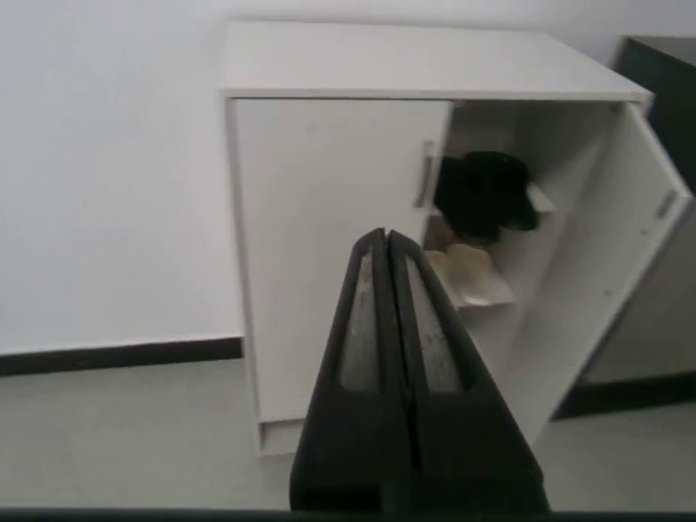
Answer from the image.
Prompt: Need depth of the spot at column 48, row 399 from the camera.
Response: Estimated at 33.1 in.

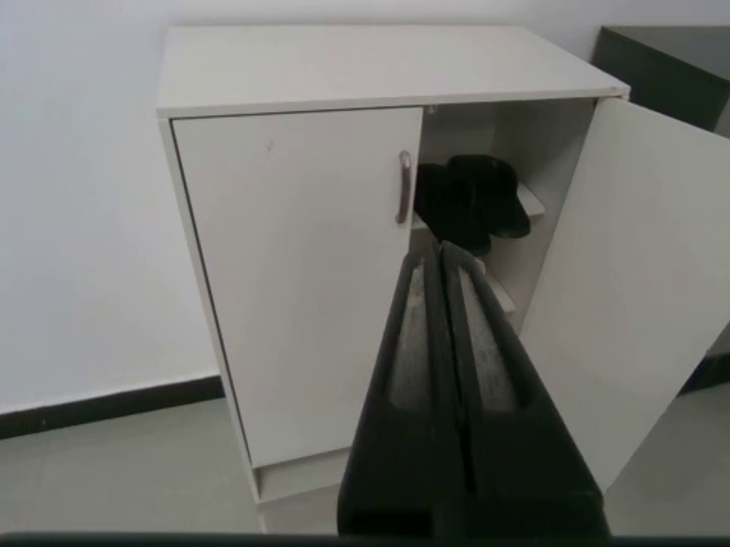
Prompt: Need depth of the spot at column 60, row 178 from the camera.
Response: Estimated at 24.1 in.

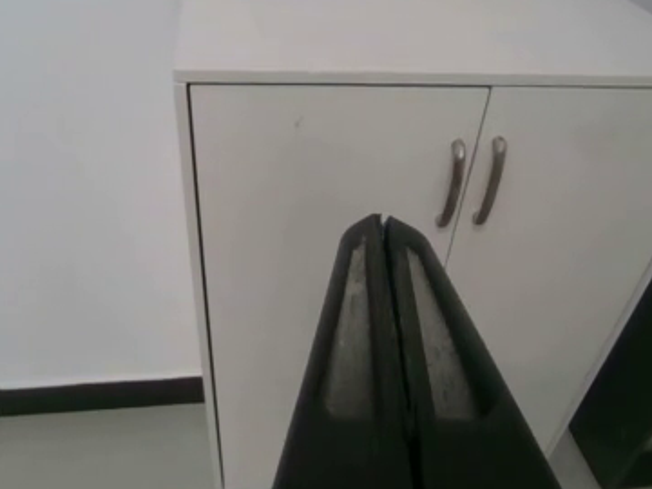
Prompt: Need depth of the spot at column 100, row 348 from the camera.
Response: Estimated at 31.9 in.

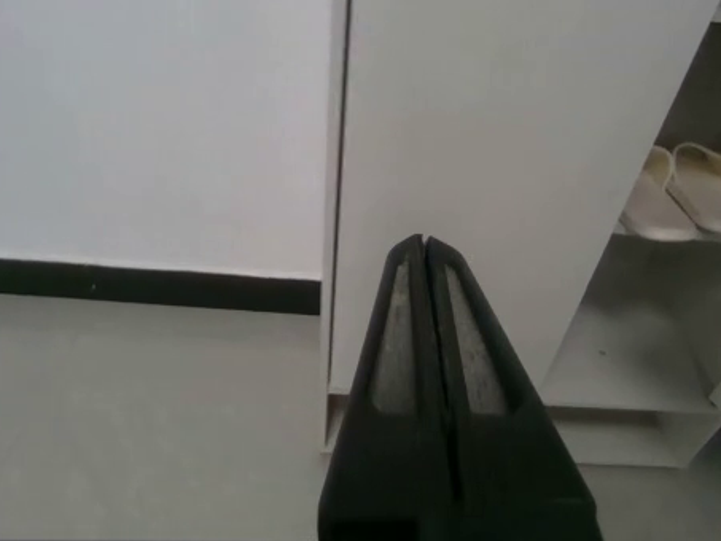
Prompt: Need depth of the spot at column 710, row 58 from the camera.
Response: Estimated at 19.8 in.

